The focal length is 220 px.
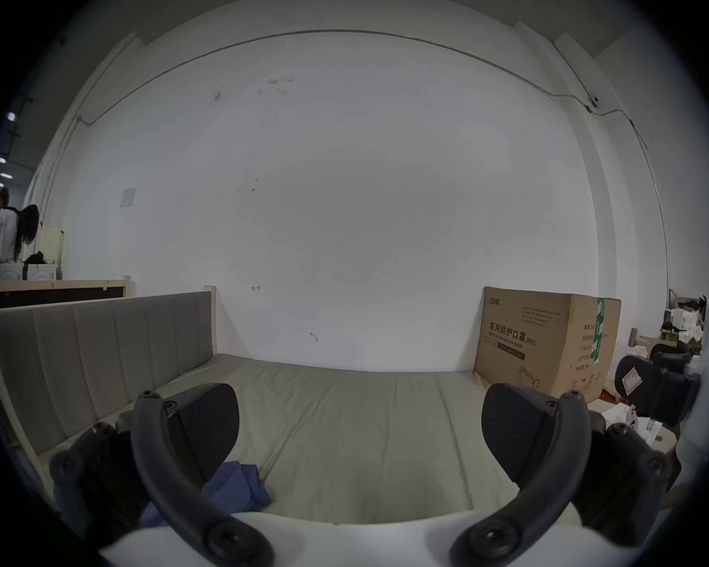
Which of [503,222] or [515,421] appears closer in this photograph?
[515,421]

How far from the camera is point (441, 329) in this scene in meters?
1.103

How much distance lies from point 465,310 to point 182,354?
143.6cm

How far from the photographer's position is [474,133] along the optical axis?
1.061 meters

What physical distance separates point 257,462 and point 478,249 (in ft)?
4.386

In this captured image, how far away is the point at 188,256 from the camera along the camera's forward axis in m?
1.067

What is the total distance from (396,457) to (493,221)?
1260 mm

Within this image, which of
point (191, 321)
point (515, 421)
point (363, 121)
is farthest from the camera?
point (363, 121)

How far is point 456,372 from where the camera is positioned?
3.516 feet

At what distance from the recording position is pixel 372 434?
22.17 inches

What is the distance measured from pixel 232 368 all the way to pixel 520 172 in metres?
2.067

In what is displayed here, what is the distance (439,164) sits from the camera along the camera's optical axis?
3.532 ft

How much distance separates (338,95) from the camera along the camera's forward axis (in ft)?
3.477

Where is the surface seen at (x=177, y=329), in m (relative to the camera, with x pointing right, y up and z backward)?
(-0.766, -0.197, -0.735)

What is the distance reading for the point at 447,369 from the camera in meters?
1.105

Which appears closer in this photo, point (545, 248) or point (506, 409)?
point (506, 409)

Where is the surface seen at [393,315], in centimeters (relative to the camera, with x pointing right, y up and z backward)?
(20.1, -16.5, -109.5)

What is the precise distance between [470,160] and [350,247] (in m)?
0.920

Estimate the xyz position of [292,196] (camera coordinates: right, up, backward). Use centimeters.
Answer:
(-32.8, 46.2, -107.2)

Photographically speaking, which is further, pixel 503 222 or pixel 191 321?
pixel 503 222

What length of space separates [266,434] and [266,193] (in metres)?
1.108

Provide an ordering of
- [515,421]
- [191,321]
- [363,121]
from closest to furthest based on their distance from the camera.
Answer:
1. [515,421]
2. [191,321]
3. [363,121]

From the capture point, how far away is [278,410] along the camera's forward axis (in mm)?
644
